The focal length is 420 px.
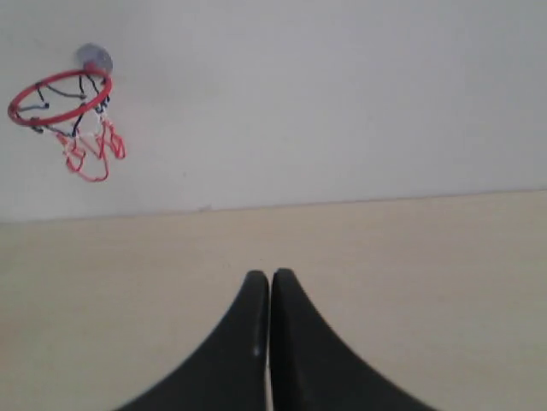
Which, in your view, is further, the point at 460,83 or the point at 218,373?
the point at 460,83

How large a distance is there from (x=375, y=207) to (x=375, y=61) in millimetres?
193

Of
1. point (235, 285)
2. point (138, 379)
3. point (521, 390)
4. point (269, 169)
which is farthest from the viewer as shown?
point (269, 169)

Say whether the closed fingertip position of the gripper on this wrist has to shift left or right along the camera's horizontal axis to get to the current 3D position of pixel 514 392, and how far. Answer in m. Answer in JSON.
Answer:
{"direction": "right", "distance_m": 0.189}

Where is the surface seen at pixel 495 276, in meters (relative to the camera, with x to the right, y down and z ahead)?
(0.225, 0.089, 0.428)

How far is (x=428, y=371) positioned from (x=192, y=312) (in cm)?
23.7

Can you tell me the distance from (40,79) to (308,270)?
38.2 cm

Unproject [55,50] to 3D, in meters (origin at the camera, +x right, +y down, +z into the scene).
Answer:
(-0.242, -0.153, 0.474)

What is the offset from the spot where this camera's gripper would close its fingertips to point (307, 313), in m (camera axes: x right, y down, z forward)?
(0.008, -0.005, -0.029)

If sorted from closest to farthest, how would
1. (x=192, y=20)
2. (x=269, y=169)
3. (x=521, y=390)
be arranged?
(x=521, y=390)
(x=192, y=20)
(x=269, y=169)

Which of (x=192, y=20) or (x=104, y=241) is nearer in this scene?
(x=192, y=20)

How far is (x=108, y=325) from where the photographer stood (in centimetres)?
45.5

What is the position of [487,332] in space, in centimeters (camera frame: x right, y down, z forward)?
(19.1, 12.8, 37.8)

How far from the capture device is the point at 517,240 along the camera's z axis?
1.529 feet

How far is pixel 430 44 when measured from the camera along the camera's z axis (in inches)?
17.01

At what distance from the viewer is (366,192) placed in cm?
55.7

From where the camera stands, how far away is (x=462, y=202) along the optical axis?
533mm

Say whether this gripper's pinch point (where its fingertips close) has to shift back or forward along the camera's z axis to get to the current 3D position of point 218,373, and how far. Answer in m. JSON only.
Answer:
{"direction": "back", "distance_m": 0.052}

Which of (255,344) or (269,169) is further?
(269,169)

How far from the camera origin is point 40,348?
0.45m

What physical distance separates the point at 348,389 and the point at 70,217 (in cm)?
65.2

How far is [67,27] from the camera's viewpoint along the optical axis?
45.6cm

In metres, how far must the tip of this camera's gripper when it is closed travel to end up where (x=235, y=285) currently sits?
0.36

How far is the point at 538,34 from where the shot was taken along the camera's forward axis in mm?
417

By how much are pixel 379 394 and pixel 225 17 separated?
1.406 feet

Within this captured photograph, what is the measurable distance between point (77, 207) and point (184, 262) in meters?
0.21

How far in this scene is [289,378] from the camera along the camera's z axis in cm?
6.9
